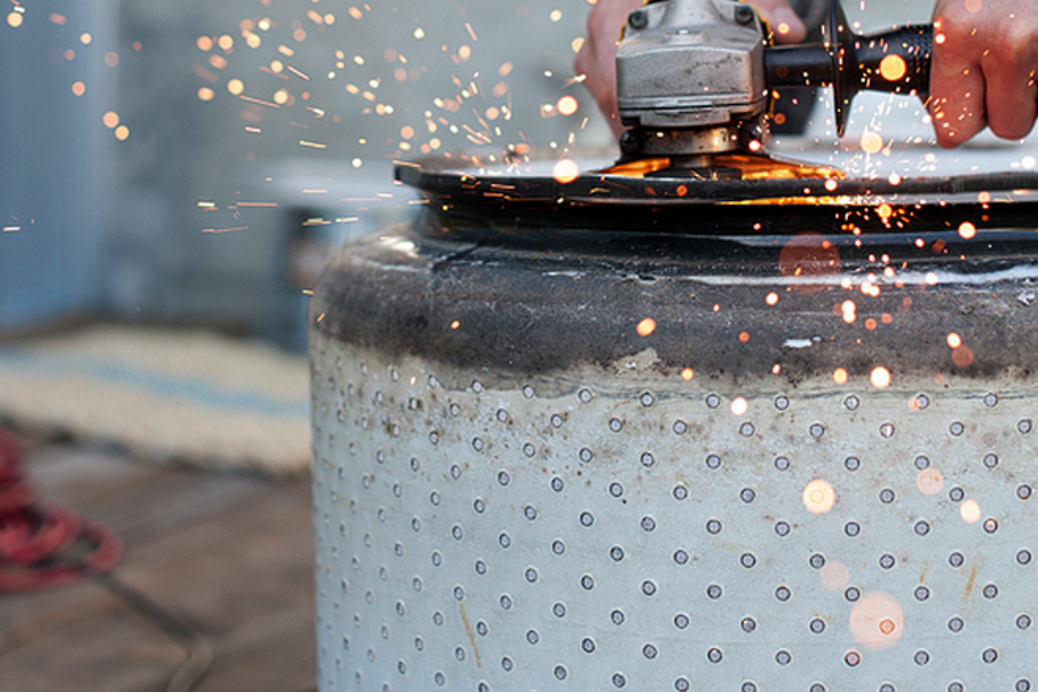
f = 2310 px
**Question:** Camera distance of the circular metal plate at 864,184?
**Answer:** That's 97.1 cm.

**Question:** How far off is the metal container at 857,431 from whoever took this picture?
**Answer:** Close to 90.9 cm.

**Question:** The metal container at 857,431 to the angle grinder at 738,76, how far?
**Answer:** That's roughly 18.8 cm.

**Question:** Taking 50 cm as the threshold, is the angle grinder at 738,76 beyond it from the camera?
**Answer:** Yes.

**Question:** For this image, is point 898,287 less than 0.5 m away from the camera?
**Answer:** No.

